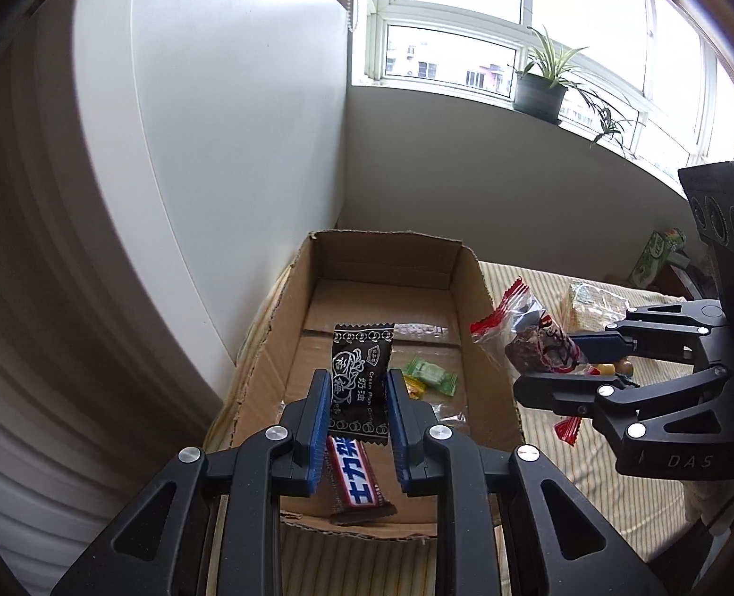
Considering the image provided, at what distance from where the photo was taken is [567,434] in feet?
0.345

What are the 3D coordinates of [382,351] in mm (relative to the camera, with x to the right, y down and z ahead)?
(6, 22, 116)

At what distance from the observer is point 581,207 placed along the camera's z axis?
0.664 metres

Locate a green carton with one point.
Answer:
[655, 255]

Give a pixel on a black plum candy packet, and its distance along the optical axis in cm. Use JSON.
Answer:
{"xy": [358, 381], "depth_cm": 11.3}

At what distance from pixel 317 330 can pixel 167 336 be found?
14.9cm

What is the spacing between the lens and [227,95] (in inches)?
5.92

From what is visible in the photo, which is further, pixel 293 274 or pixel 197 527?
pixel 293 274

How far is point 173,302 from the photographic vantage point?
0.433 feet

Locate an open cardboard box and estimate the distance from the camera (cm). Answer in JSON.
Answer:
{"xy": [479, 371], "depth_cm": 21.6}

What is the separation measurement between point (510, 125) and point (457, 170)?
19.1 cm

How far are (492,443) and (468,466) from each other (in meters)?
0.134

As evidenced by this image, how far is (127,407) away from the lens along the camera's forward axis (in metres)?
0.207

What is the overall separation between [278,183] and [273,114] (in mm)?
78

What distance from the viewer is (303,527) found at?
0.345ft

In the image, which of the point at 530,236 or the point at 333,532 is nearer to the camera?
the point at 333,532

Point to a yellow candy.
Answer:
[414, 388]

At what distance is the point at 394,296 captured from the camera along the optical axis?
0.307 metres

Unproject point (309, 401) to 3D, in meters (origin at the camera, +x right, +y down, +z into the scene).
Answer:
(-0.020, 0.036, 0.094)

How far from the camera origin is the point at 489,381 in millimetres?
196

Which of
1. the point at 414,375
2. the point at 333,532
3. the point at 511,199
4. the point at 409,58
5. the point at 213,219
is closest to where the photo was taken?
the point at 333,532
